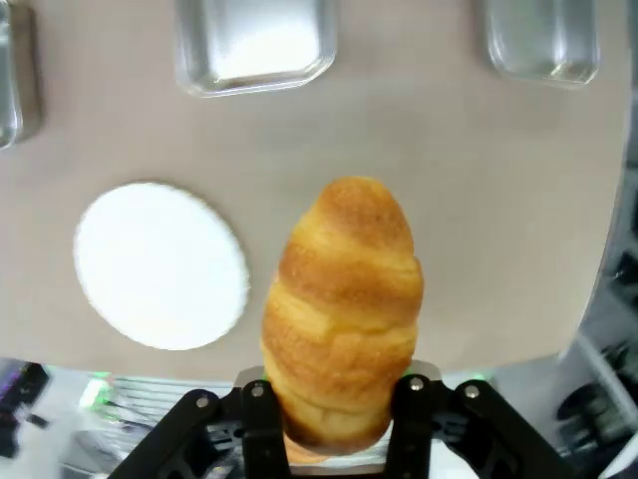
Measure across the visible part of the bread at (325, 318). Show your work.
Physical size: about 4.6 cm
Edge pixels: (264, 309), (417, 332)
Size in pixels = sqrt((417 - 264)^2 + (332 - 309)^2) = 155 px
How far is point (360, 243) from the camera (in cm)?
9.3
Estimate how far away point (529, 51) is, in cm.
28.7
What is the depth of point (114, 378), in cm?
68.6
